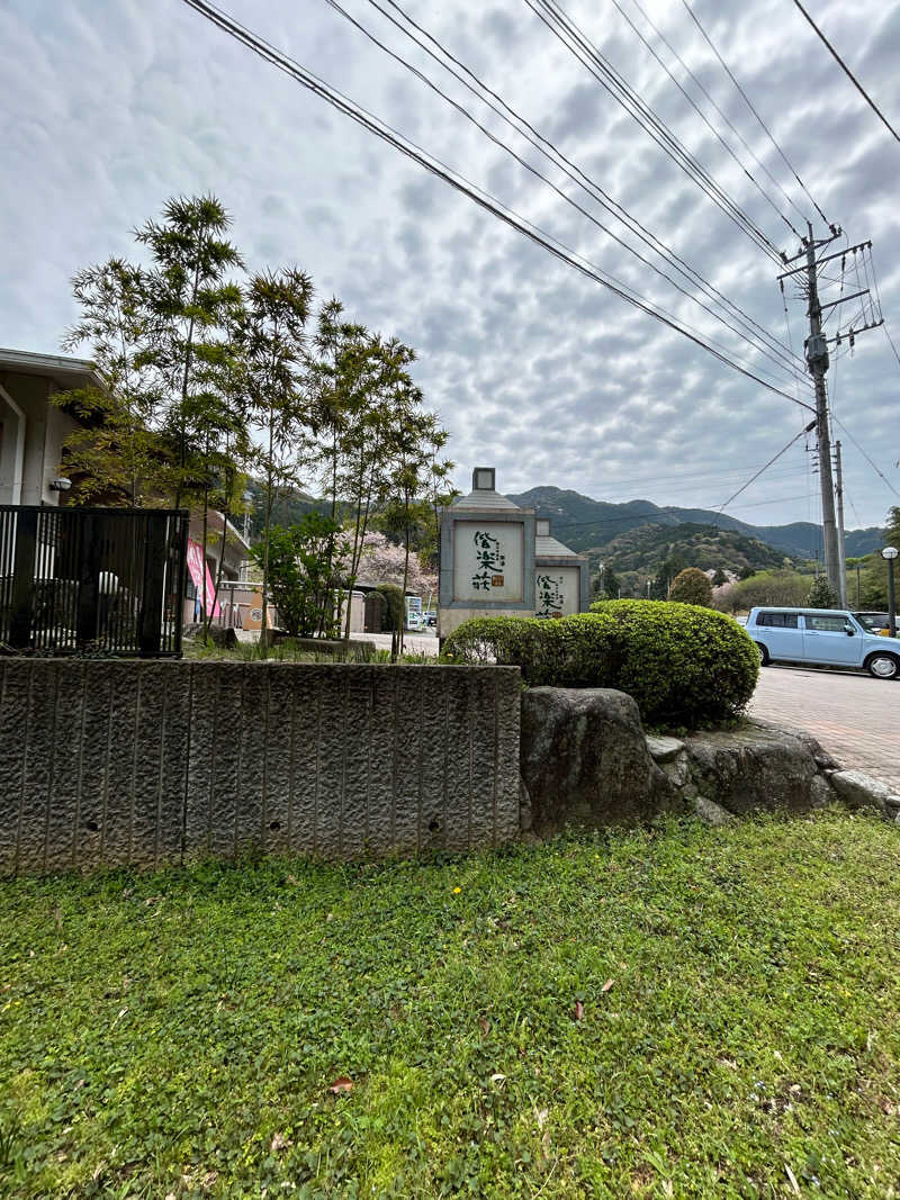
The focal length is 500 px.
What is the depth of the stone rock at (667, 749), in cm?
351.4
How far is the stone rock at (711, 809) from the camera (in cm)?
342.2
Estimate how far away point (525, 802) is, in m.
3.22
